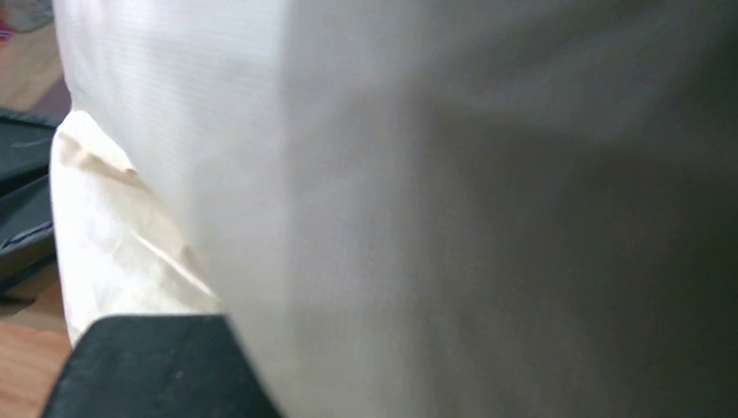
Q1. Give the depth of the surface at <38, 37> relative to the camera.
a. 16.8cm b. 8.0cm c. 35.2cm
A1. c

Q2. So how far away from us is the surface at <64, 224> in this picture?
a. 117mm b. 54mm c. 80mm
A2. a

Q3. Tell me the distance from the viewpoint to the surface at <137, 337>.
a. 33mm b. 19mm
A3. a

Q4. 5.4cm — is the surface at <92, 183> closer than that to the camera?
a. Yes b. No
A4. b

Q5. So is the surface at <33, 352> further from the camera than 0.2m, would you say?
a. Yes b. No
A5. a

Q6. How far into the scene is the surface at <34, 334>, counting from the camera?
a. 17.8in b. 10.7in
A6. a

